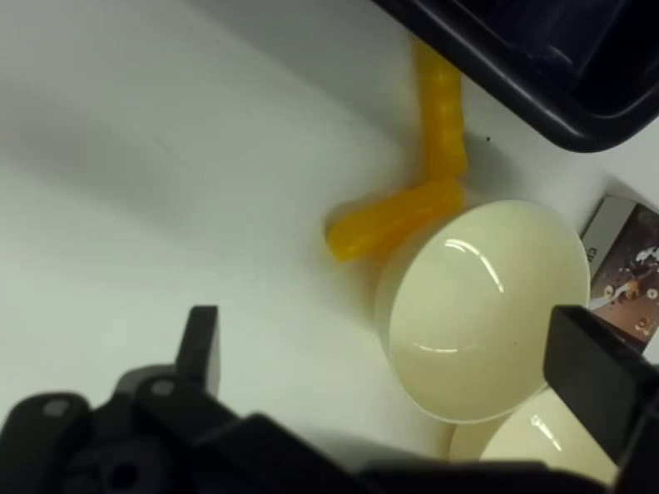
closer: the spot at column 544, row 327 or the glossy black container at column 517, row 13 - The glossy black container at column 517, row 13
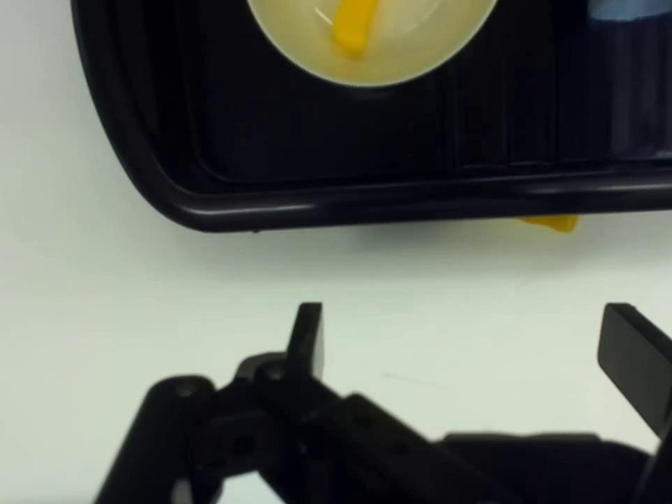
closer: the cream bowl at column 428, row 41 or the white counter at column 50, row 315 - The cream bowl
